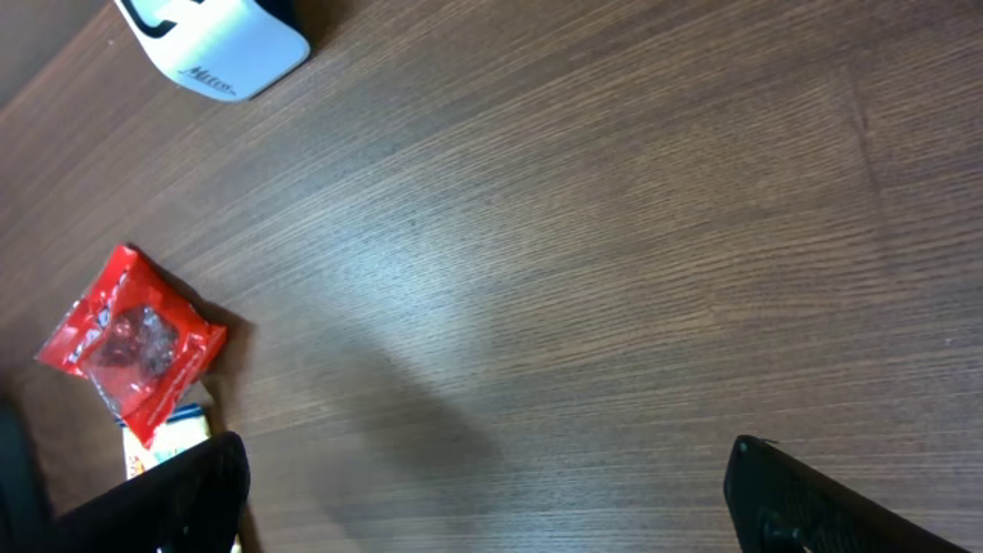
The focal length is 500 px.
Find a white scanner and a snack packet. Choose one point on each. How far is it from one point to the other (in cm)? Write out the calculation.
White scanner: at (223, 45), depth ≈ 29.6 cm
Snack packet: at (134, 343), depth ≈ 40.1 cm
Gap across the image ≈ 23.2 cm
Depth gap = 40.1 − 29.6 = 10.5 cm
Distance = √(gap across the image² + depth gap²) = √(23.2² + 10.5²) = 25.5 cm
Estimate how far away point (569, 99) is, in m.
0.26
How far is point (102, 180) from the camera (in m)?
0.45
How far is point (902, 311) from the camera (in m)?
0.21
